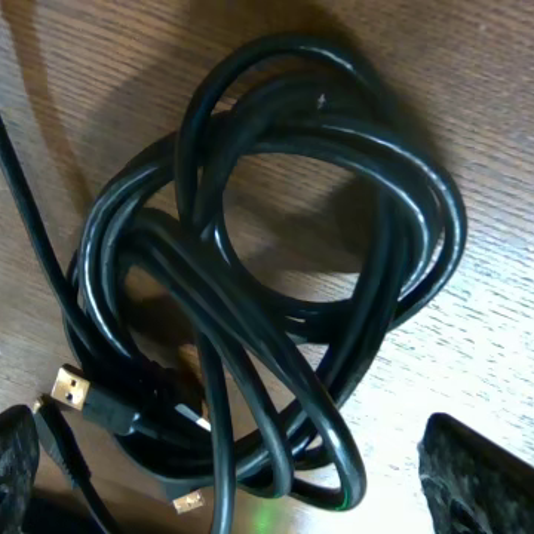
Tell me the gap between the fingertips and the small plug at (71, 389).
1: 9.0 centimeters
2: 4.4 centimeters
1
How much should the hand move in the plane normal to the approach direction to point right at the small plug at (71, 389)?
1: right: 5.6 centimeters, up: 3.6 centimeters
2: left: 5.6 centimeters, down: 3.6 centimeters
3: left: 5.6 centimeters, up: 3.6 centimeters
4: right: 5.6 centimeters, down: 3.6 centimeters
2
